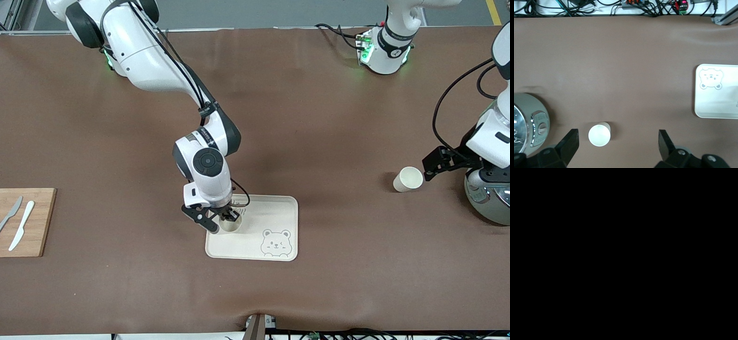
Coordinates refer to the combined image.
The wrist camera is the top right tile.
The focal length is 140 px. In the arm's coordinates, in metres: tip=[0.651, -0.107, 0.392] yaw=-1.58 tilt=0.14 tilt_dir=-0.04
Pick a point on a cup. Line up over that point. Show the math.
Cup: pixel (599, 135)
Spot straight below the gripper: (624, 105)
Gap right in the image ≈ -0.091 m
Gap up in the image ≈ -0.097 m
Image right, in the arm's axes = (cos(yaw), sin(yaw)) = (cos(-1.58), sin(-1.58)) = (-0.009, -1.000)
Image up, in the arm's axes = (-sin(yaw), cos(yaw)) = (1.000, -0.009)
Move = gap right × image right + gap up × image up = -0.091 × (-0.009, -1.000) + (-0.097) × (1.000, -0.009) = (-0.096, 0.092) m
Target = tip + move = (0.651, -0.107) + (-0.096, 0.092) = (0.555, -0.015) m
Distance to move = √((-0.096)² + 0.092²) = 0.133 m
Already lined up (within 0.02 m)? 0.133 ≥ 0.02, so no
